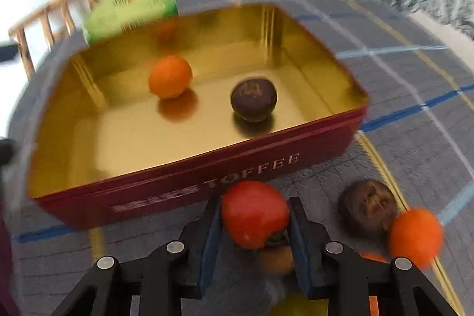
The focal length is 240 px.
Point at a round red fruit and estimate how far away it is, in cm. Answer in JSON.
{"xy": [255, 214], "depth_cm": 9.8}
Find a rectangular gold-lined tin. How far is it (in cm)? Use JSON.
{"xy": [190, 184], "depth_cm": 12.9}
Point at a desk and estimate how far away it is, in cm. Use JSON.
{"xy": [443, 119], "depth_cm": 20.1}
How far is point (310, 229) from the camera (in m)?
0.087
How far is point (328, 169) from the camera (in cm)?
16.7
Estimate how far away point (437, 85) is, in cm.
23.7
